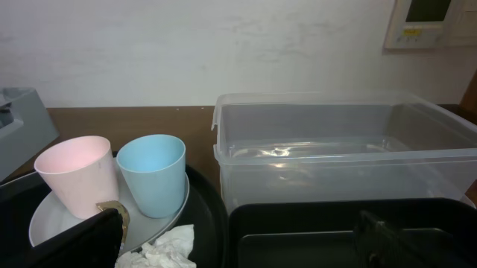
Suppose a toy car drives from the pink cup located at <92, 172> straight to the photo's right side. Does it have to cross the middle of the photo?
yes
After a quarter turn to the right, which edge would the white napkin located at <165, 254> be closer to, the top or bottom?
top
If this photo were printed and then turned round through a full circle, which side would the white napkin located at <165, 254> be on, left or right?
left
